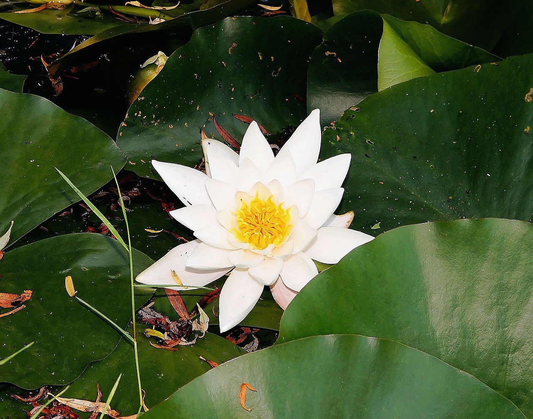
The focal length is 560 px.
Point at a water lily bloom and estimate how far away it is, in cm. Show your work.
Position in the image: (258, 219)
Edges: (146, 283), (349, 155)
Apparent size = sqrt((349 - 146)^2 + (283 - 155)^2) = 240 px
Real size: about 11.7 cm
Distance = focal length * real size / apparent size = 560 * 11.7 / 240 = 27.3 cm
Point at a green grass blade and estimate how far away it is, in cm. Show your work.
Position in the image: (96, 211)
Edges: (56, 168), (129, 251)
Apparent size = sqrt((129 - 56)^2 + (251 - 168)^2) = 111 px
Real size: about 5.6 cm
Distance = focal length * real size / apparent size = 560 * 5.6 / 111 = 28.3 cm
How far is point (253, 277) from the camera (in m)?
0.27
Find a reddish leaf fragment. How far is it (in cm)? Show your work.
Position in the image: (249, 121)
Edges: (233, 113), (270, 133)
Apparent size = sqrt((270 - 233)^2 + (133 - 113)^2) = 42 px
Real size: about 2.5 cm
Distance = focal length * real size / apparent size = 560 * 2.5 / 42 = 33.3 cm
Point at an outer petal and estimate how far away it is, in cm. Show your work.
Position in the image: (180, 269)
Edges: (137, 275), (228, 269)
Apparent size = sqrt((228 - 137)^2 + (275 - 269)^2) = 91 px
Real size: about 4.5 cm
Distance = focal length * real size / apparent size = 560 * 4.5 / 91 = 27.7 cm
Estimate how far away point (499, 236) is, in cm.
24.3
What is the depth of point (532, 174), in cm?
26.6
